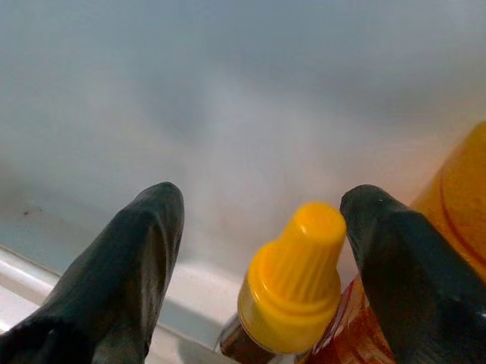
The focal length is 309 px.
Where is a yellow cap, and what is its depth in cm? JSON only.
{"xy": [292, 274], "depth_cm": 7.6}
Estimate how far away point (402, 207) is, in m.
0.08
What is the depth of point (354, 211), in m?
0.09
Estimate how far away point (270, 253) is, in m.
0.08
